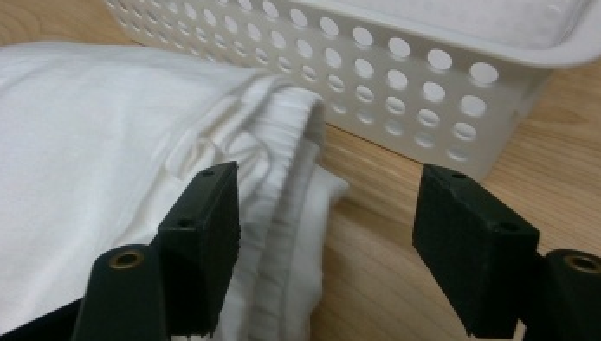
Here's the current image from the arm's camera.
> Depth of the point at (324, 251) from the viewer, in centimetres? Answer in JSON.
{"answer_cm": 17.0}
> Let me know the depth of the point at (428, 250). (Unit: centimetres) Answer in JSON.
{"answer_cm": 9.3}
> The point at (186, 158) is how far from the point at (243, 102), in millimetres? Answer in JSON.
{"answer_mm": 38}
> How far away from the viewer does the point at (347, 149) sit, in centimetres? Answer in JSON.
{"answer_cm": 20.1}
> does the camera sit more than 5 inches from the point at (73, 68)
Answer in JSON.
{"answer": true}
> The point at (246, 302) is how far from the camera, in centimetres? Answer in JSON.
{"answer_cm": 10.3}
